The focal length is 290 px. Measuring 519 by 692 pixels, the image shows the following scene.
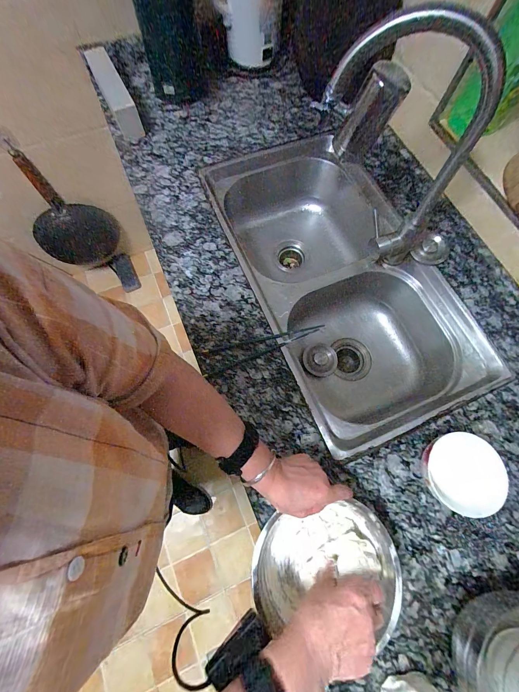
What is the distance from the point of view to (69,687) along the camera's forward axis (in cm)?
17.4

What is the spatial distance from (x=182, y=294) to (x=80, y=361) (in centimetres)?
40.9

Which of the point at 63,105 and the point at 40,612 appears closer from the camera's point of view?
the point at 40,612

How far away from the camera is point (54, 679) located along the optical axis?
163 mm

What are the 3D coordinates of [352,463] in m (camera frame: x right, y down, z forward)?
(0.159, 0.201, 0.496)

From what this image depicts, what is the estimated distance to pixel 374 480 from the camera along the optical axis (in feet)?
1.60

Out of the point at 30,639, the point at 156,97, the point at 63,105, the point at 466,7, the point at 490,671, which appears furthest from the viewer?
the point at 63,105

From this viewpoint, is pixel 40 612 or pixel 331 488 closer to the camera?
pixel 40 612

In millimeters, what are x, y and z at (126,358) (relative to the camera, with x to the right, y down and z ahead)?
(-123, 11, 268)

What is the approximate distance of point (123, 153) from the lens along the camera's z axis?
0.73 m

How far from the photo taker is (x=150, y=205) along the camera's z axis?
686mm

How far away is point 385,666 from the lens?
410 millimetres

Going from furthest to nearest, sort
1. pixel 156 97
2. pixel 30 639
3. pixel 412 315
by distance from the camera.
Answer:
pixel 156 97 > pixel 412 315 > pixel 30 639

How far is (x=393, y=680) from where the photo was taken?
401 millimetres

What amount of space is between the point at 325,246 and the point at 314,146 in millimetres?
271

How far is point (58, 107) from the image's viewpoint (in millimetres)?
883

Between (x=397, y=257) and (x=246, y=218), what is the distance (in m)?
0.47

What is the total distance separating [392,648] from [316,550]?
161 millimetres

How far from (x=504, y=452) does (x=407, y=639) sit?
33.3 cm

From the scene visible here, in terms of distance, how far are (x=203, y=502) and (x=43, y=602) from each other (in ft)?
3.63

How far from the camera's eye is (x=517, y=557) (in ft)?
1.50

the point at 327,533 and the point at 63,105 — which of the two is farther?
the point at 63,105

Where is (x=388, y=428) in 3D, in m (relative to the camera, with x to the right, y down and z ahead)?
(0.237, 0.151, 0.532)
